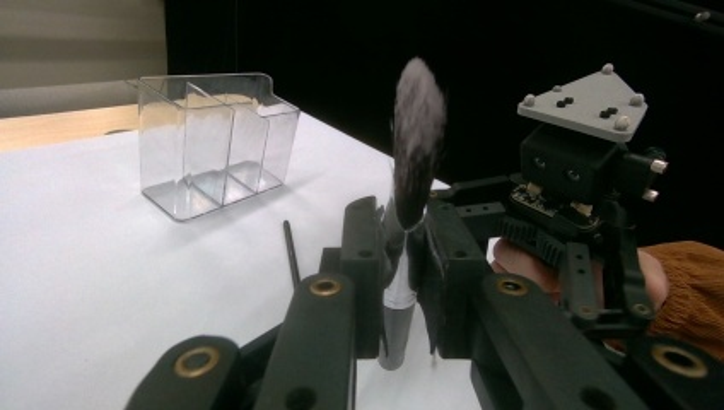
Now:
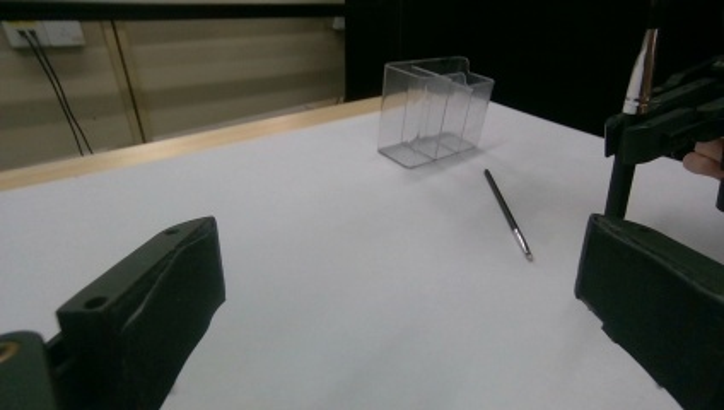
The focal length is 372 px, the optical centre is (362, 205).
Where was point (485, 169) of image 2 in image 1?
[285, 222]
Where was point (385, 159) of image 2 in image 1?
[148, 206]
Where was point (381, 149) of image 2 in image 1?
[146, 189]
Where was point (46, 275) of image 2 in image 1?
out of view
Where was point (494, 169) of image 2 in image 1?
[298, 221]
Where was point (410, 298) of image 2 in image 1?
out of view
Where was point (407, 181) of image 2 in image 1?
[171, 245]
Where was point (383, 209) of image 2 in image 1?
[114, 302]
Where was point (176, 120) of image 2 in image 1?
out of view
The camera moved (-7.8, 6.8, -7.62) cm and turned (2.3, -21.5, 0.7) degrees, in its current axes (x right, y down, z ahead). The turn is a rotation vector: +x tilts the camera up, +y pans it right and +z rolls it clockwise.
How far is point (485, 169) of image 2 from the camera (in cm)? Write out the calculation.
Same point in image 1: (285, 222)
Lens distortion: small
Corrected for the turn = (285, 222) rotated by (-2.3, 21.5, -0.7) degrees = (427, 237)
Parallax in y = 237 - 169 = 68 px
Pixels from centre = 237 - 205 = 32 px
Depth = (focal length × move down - pixels from centre × move ahead) / parallax = (372 × 6.8 - 32 × (-7.62)) / 68 = (2529.6 - (-243.84)) / 68 = 2773.44 / 68 = 40.8 cm
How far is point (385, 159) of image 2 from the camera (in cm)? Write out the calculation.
Same point in image 1: (148, 206)
Lens distortion: small
Corrected for the turn = (148, 206) rotated by (-2.3, 21.5, -0.7) degrees = (307, 222)
Parallax in x = 307 - 385 = -78 px
Pixels from centre = 307 - 362 = -55 px
Depth = (focal length × move right - pixels from centre × move ahead) / parallax = (372 × (-7.8) - (-55) × (-7.62)) / (-78) = (-2901.6 - 419.1) / (-78) = -3320.7 / (-78) = 42.6 cm
